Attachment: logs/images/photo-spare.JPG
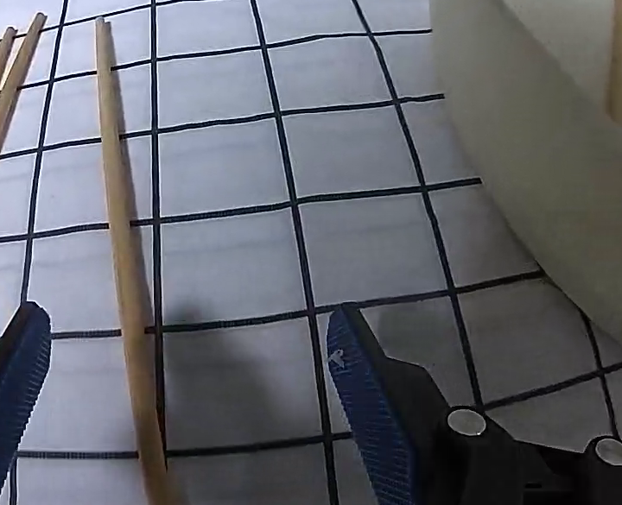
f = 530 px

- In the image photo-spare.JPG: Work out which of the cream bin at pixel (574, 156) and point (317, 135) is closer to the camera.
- the cream bin at pixel (574, 156)
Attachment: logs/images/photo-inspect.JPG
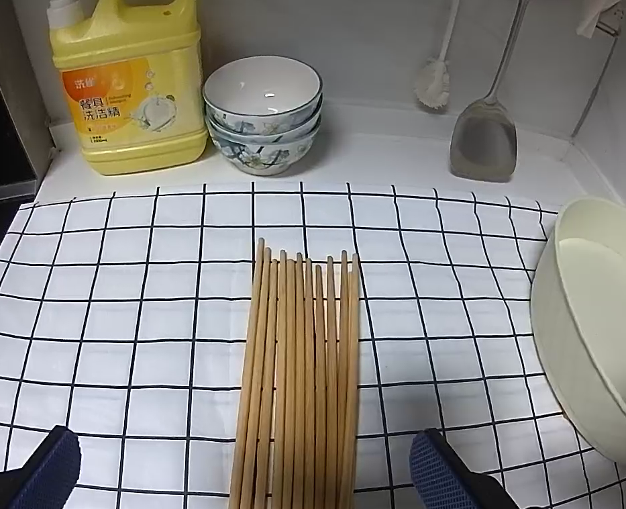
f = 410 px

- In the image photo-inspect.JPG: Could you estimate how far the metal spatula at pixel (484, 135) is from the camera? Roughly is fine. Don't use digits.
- forty-four centimetres
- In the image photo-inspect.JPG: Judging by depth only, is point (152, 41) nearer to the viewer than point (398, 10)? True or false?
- true
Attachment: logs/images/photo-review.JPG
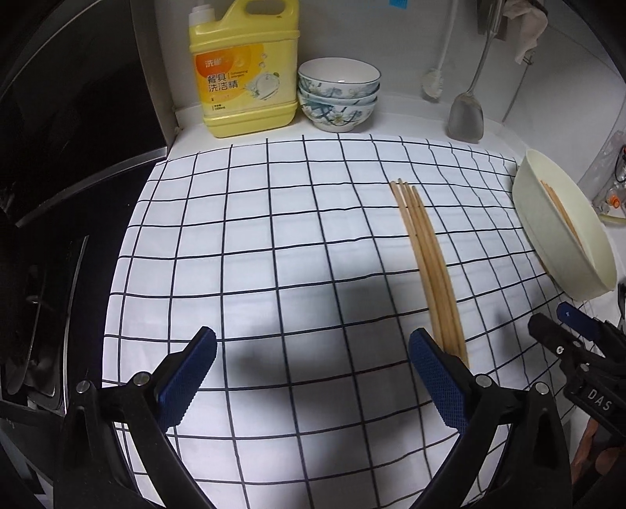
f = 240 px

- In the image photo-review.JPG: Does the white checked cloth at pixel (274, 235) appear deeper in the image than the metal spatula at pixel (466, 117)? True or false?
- false
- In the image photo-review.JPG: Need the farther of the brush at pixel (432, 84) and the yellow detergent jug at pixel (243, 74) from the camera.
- the brush
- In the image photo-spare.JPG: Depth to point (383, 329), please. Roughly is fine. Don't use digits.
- sixteen centimetres
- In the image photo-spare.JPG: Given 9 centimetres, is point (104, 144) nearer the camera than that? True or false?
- false
